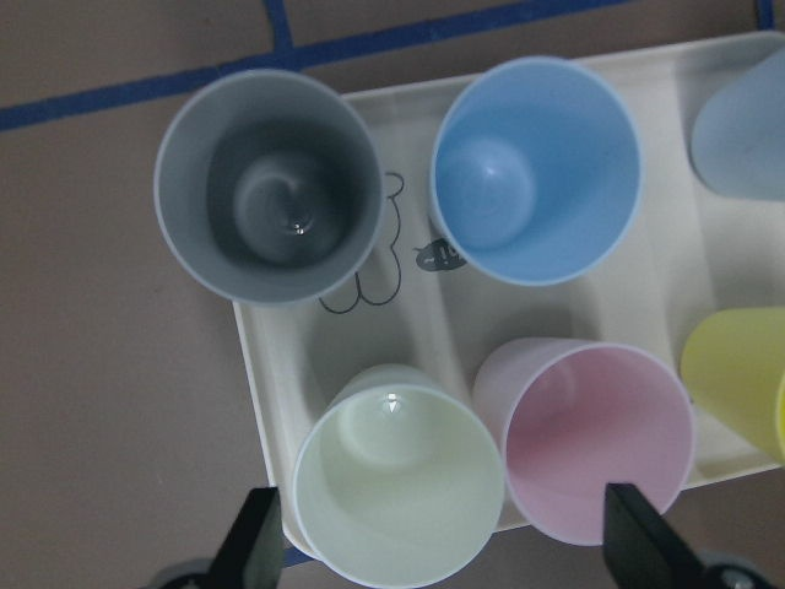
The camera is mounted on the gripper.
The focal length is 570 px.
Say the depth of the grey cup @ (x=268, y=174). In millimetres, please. approx. 263 mm
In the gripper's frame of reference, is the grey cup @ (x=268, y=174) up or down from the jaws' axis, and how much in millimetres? up: 101 mm
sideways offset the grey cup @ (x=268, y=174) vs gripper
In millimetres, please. left: 72 mm
